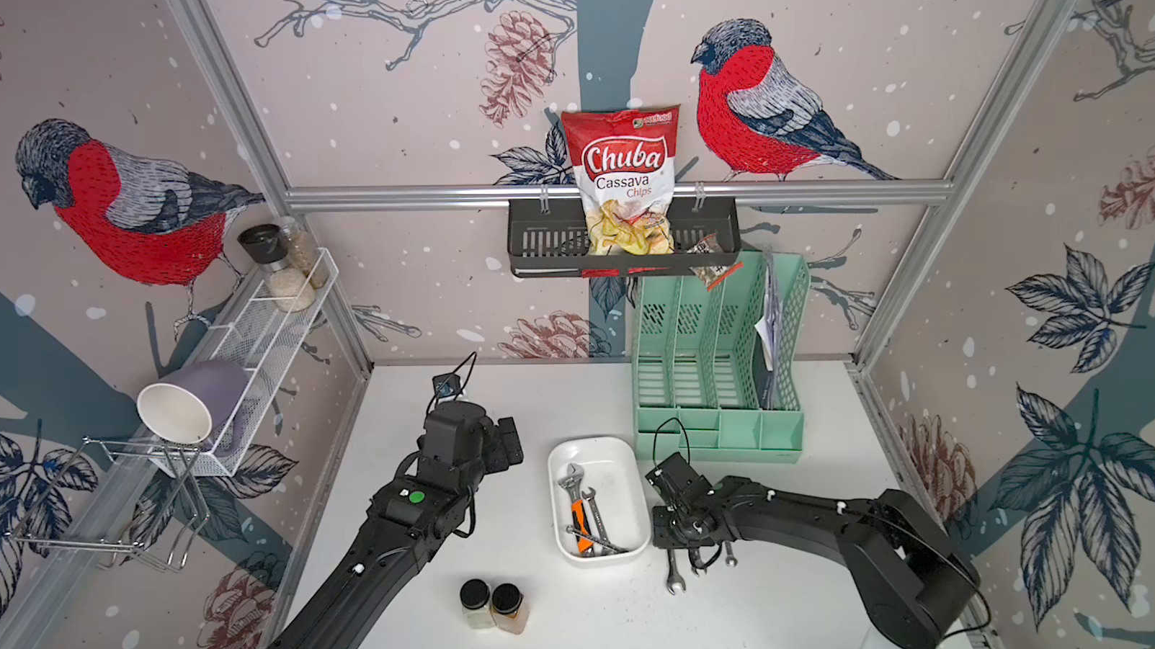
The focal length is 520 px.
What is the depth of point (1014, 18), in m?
0.768
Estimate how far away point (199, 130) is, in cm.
78.1
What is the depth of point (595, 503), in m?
0.984
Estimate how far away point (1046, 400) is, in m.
0.781
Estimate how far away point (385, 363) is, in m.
1.256
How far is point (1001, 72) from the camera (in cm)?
80.9
